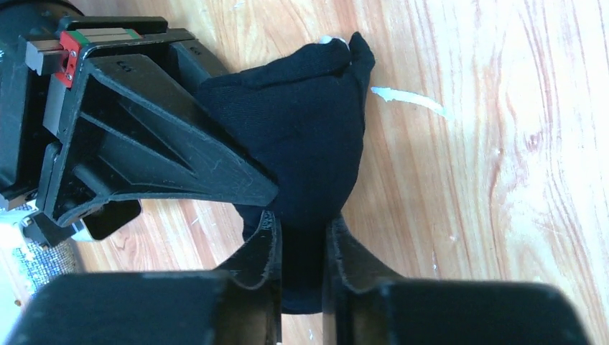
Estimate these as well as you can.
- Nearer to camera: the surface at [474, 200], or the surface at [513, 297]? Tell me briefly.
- That's the surface at [513, 297].
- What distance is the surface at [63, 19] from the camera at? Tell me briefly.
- That's 112 mm.
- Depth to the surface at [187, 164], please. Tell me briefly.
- It's roughly 120 mm from the lens.
